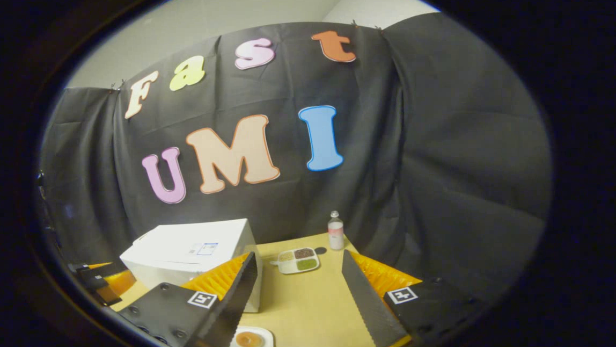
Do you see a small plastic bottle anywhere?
Yes.

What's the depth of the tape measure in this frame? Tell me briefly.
I can't see the tape measure here.

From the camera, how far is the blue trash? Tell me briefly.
I can't spot any blue trash.

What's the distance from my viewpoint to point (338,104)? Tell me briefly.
It's about 0.688 metres away.

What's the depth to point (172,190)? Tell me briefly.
Looks like 0.619 metres.

